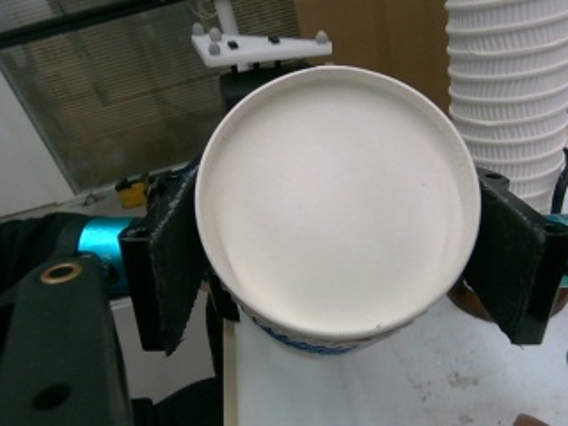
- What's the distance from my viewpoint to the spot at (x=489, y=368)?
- Looks like 288 millimeters.
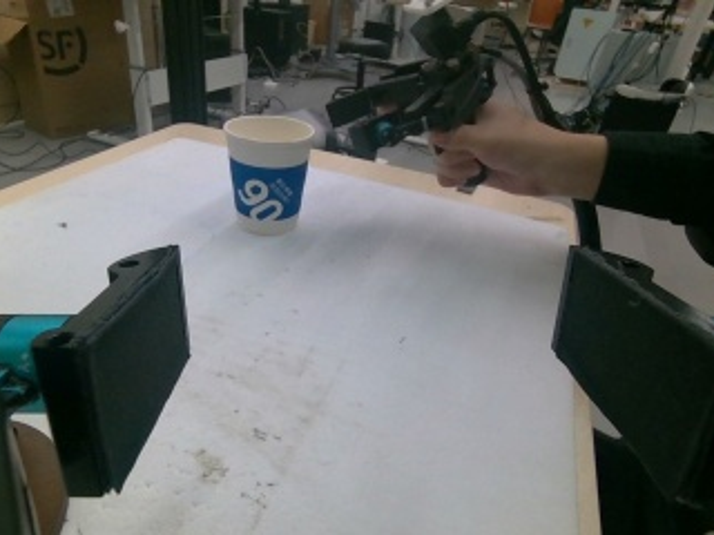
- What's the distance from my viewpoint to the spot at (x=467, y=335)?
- Looks like 354 millimeters.
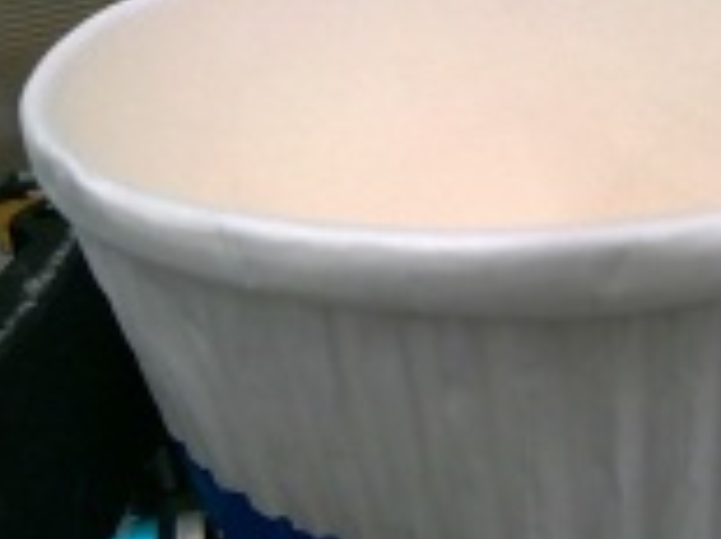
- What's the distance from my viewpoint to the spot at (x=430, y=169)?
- Looks like 105 millimeters.
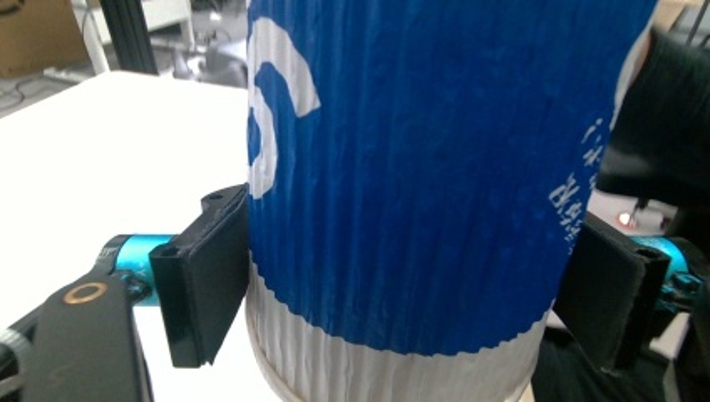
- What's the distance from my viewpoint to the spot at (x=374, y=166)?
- Looks like 53 millimeters.
